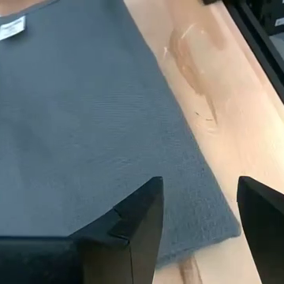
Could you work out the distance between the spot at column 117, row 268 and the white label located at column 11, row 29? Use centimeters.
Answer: ~25.4 centimeters
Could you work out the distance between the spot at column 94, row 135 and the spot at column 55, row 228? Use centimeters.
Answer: ~6.7 centimeters
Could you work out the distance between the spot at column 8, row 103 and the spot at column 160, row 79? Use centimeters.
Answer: ~12.6 centimeters
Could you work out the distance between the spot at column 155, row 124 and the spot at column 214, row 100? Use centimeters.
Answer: ~5.5 centimeters
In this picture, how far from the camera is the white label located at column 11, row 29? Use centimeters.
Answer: ~24.2 centimeters
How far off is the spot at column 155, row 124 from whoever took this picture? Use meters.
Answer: ~0.182 meters
